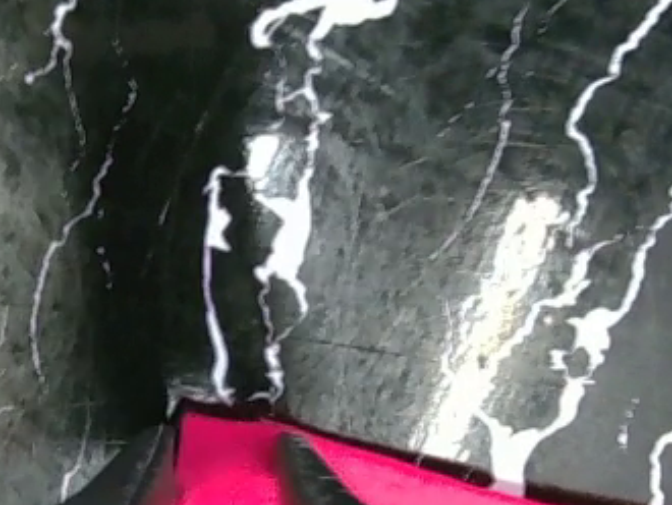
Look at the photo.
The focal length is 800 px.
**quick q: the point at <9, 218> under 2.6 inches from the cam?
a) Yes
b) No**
b) No

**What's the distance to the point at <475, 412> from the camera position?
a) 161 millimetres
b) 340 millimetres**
a) 161 millimetres

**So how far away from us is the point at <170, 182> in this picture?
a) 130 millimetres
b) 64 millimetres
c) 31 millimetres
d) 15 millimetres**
a) 130 millimetres

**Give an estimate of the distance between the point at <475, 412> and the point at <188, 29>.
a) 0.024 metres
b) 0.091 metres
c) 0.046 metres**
b) 0.091 metres

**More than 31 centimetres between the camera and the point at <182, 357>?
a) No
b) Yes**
a) No

